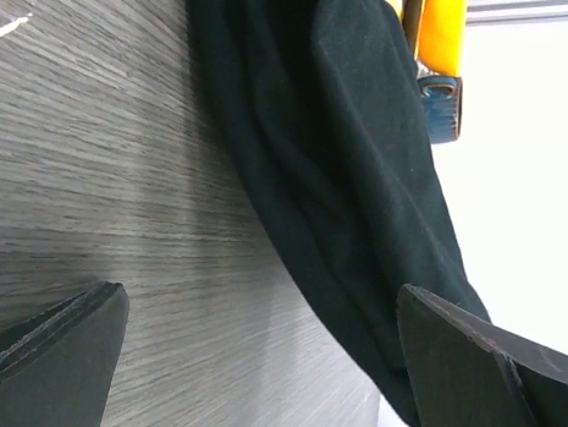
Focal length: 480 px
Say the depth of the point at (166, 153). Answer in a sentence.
The distance between the lens and the point at (166, 153) is 17 cm.
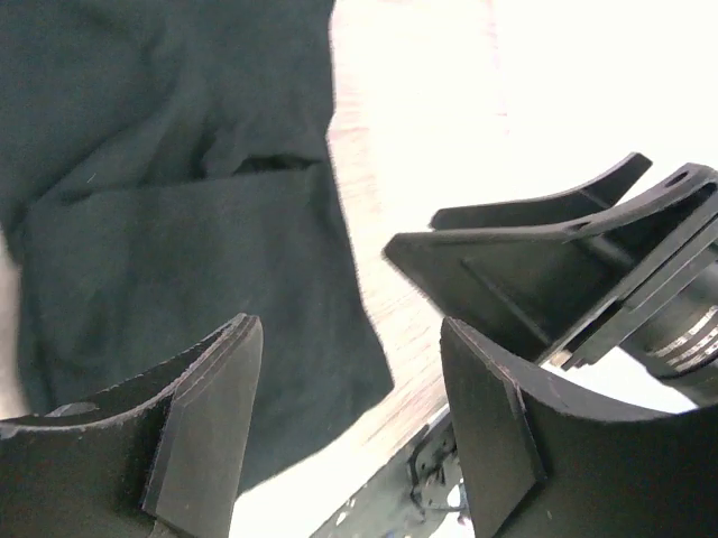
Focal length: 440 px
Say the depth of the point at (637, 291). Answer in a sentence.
The distance between the lens and the point at (637, 291) is 15 cm.
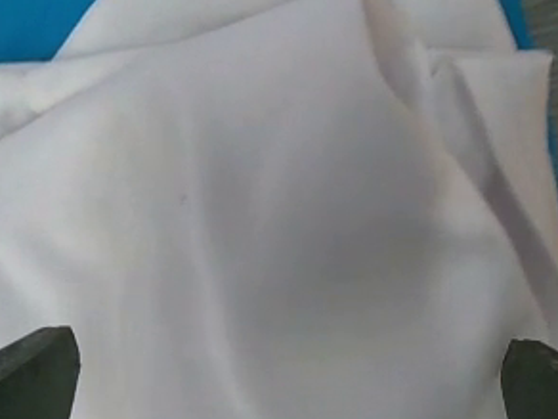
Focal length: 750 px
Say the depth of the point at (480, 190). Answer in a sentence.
The distance between the lens and the point at (480, 190) is 14 cm.
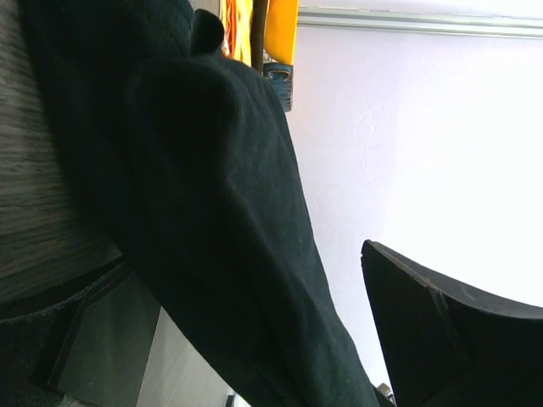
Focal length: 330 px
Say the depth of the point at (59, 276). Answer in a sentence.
The distance between the lens and the point at (59, 276) is 11 cm.
